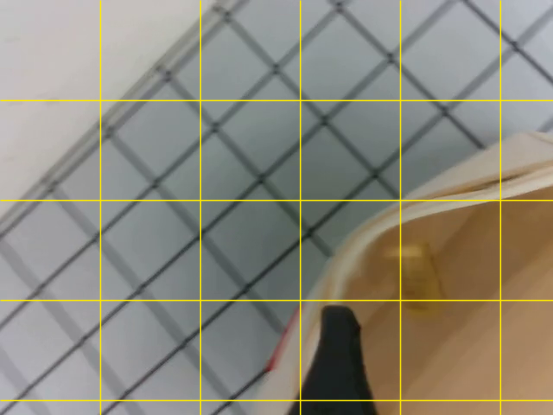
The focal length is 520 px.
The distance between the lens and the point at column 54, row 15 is 22.3 centimetres.
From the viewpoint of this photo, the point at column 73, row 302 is 32.1 centimetres away.
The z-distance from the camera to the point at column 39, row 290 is 32.6 centimetres.
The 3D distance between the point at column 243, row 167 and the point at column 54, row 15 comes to 12.7 centimetres.
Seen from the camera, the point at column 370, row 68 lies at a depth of 29.8 centimetres.
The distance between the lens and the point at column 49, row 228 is 32.7 centimetres.
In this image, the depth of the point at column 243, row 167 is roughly 30.8 centimetres.
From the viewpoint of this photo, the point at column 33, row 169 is 29.6 centimetres away.
